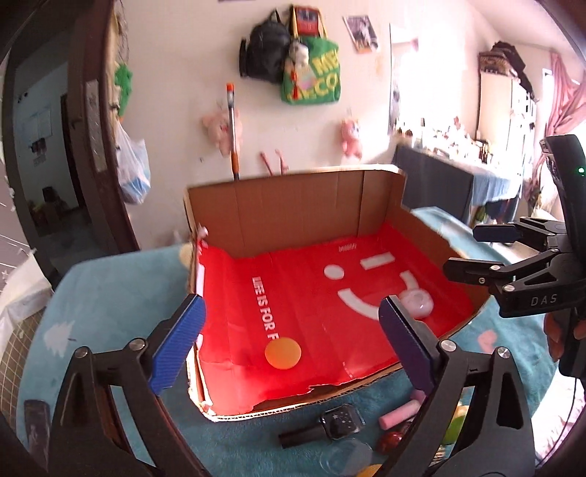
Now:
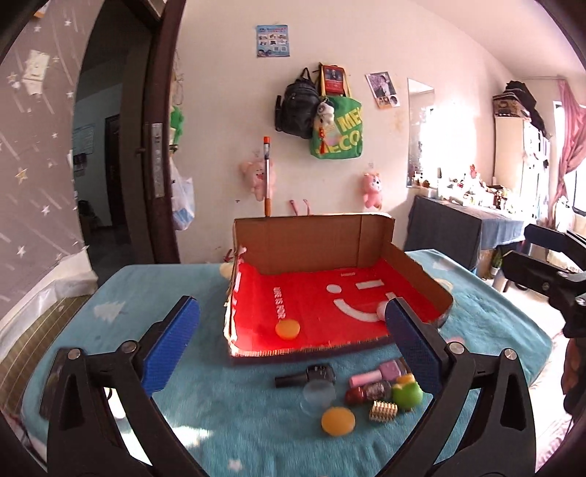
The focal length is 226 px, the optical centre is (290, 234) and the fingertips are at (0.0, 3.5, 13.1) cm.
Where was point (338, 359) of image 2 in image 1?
[360, 389]
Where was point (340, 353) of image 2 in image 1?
[362, 384]
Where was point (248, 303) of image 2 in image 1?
[219, 312]
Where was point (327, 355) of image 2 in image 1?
[347, 390]
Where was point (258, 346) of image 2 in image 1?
[246, 394]
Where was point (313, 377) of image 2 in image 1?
[335, 432]
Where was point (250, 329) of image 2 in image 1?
[229, 361]
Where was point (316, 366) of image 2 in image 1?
[334, 412]
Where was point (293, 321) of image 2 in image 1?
[289, 340]
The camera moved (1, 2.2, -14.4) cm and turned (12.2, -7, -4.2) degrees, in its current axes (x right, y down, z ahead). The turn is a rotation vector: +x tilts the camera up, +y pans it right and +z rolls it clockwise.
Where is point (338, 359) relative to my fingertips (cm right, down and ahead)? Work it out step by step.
In image 1: (360, 389)
Lens distortion: too large to triangulate
Estimated depth ≈ 28.3 cm
Right of the camera ≈ 6.9 cm
Down from the camera ≈ 17.8 cm
From the fingertips = (right, down, depth) − fingertips = (6.9, 17.8, 28.3) − (0.0, 3.5, 13.1) = (6.9, 14.3, 15.2) cm
Would closing now pinch that exact spot? no
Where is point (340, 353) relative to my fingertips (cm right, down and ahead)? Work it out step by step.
In image 1: (362, 384)
Lens distortion: too large to triangulate
Estimated depth ≈ 28.2 cm
Right of the camera ≈ 7.0 cm
Down from the camera ≈ 16.8 cm
From the fingertips = (right, down, depth) − fingertips = (7.0, 16.8, 28.2) − (0.0, 3.5, 13.1) = (7.0, 13.3, 15.1) cm
Would closing now pinch that exact spot? no
